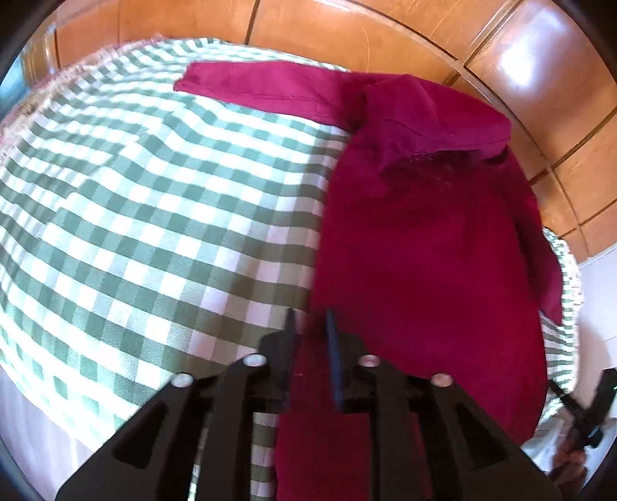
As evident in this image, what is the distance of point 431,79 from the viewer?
30.3 centimetres

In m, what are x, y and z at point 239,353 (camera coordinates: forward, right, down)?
(0.124, -0.040, 0.055)

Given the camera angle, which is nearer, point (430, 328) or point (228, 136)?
point (430, 328)

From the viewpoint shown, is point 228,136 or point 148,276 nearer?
point 148,276

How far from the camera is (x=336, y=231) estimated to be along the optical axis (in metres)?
0.16

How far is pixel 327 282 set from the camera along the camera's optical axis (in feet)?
0.47

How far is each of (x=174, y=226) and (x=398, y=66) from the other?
0.45 meters

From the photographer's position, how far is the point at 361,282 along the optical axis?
143 millimetres

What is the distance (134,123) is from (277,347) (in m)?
0.23

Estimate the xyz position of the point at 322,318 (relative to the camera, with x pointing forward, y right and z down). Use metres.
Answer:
(0.132, 0.008, 0.035)

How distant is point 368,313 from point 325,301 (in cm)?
2.6

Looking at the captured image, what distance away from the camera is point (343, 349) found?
8.7 centimetres

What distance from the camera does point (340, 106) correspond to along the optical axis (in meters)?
0.21

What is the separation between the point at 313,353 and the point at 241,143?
0.584ft

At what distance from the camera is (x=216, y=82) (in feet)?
0.60

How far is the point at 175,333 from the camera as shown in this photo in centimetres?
11.9

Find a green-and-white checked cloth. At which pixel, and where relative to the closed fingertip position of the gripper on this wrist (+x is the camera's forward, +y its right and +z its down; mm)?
(154, 212), offset (11, -110, -67)

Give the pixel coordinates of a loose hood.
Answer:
(443, 111)

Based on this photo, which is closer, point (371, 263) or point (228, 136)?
point (371, 263)
